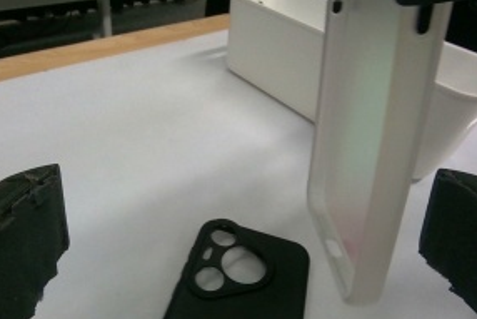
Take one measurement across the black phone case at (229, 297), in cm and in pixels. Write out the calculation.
True span ≈ 7.7 cm
Endpoints: (174, 291), (303, 307)
Apparent span = √((303 − 174)² + (307 − 291)²) = 130 px
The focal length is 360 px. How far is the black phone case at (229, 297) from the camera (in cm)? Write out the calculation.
Distance = focal length × true span / apparent span = 360 × 7.7 / 130 = 21.3 cm
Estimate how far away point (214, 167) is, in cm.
31.7
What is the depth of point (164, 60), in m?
0.463
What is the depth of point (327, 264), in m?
0.252
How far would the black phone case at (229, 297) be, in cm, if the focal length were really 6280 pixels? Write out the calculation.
Distance = focal length × true span / apparent span = 6280 × 7.7 / 130 = 372.0 cm
